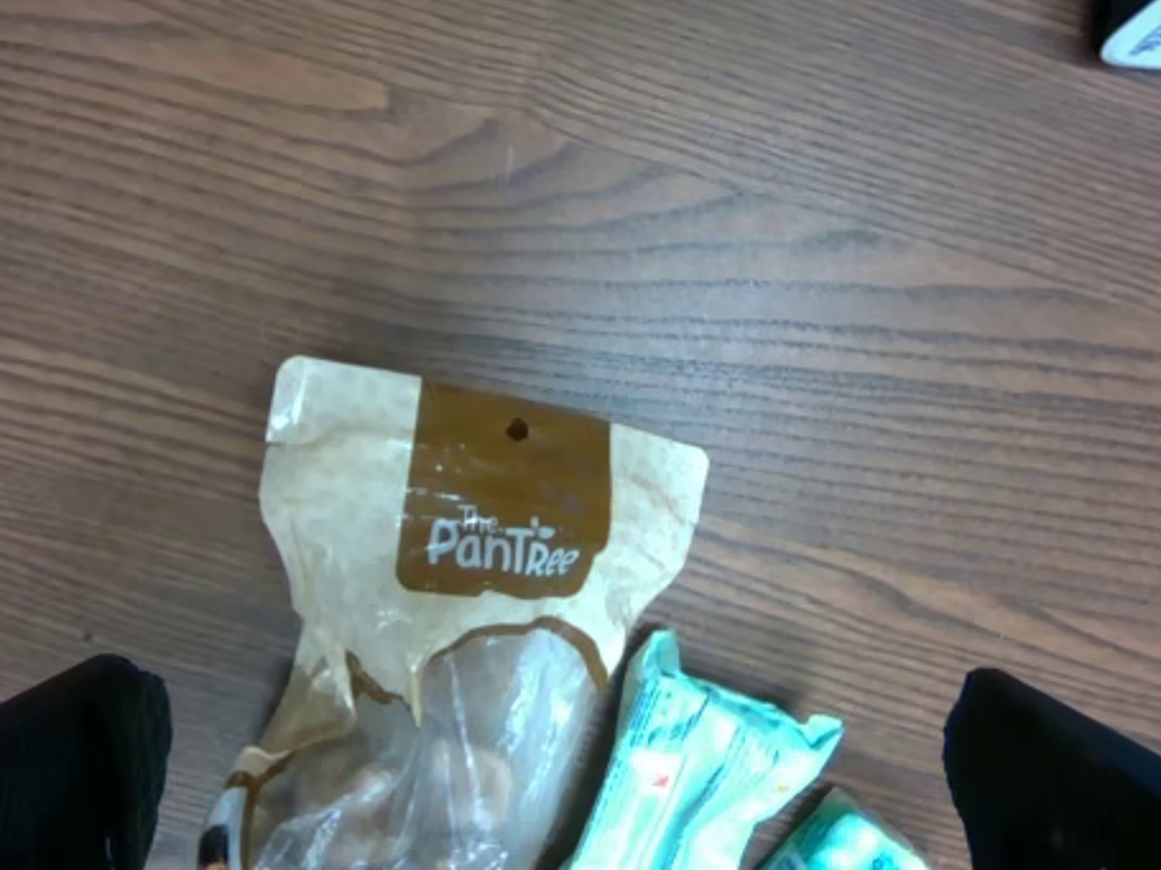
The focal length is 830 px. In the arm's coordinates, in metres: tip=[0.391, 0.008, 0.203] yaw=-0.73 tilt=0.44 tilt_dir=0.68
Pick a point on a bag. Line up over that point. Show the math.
Bag: at (473, 526)
Spot straight below the gripper: (507, 514)
Gap right in the image ≈ -0.011 m
Gap up in the image ≈ -0.003 m
Image right, in the arm's axes = (cos(yaw), sin(yaw)) = (cos(-0.73), sin(-0.73)) = (0.745, -0.667)
Image up, in the arm's axes = (-sin(yaw), cos(yaw)) = (0.667, 0.745)
Move = gap right × image right + gap up × image up = -0.011 × (0.745, -0.667) + (-0.003) × (0.667, 0.745) = (-0.010, 0.005) m
Goal = tip + move = (0.391, 0.008) + (-0.010, 0.005) = (0.381, 0.013) m
Distance to move = √((-0.010)² + 0.005²) = 0.011 m
Lined up to begin with (within 0.02 m)? 0.011 < 0.02, so yes
